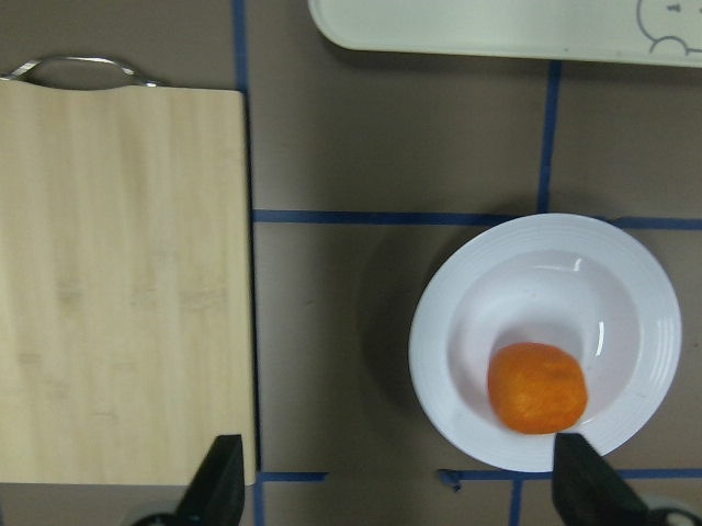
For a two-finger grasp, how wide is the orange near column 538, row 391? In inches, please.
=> 2.9 in or so.
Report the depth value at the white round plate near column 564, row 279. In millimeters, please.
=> It's about 428 mm away.
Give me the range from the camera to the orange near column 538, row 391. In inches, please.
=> That's 15.0 in.
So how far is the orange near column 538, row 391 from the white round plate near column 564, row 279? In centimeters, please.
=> It's about 10.2 cm.
